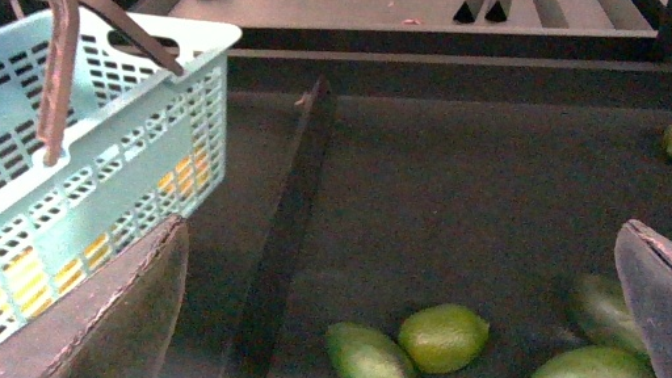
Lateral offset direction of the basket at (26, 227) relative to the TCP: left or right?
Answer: left
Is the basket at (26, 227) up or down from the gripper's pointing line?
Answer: down
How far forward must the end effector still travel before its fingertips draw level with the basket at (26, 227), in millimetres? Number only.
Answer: 184
